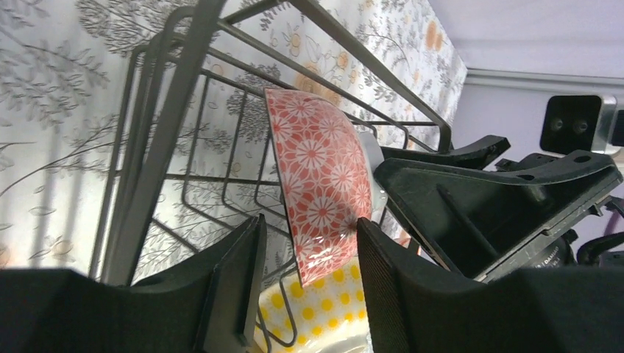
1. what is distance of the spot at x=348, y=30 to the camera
Its depth is about 30.9 cm.
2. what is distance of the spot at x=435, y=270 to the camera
Its depth is about 8.2 cm.
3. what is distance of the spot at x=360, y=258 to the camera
Its depth is about 12.8 cm.
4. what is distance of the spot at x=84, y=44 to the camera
Its depth is about 15.0 cm.
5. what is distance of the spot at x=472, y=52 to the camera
Its depth is about 60.9 cm.
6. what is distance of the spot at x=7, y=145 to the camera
Its depth is about 13.9 cm.
